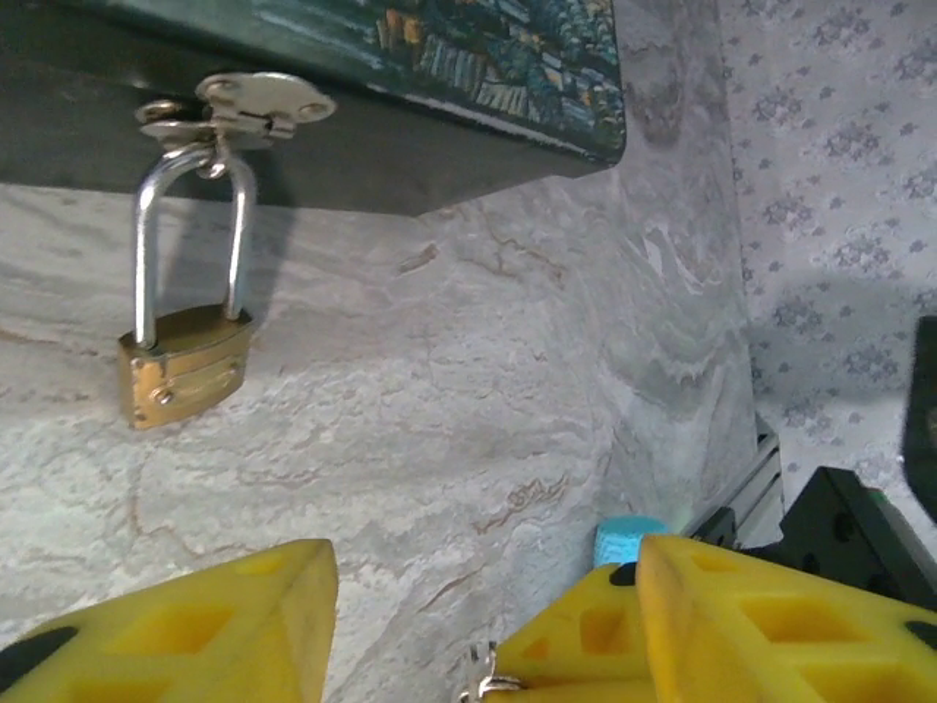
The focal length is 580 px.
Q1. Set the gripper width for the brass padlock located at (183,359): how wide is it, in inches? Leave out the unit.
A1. 1.0

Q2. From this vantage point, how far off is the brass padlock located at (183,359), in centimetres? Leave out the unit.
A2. 13.0

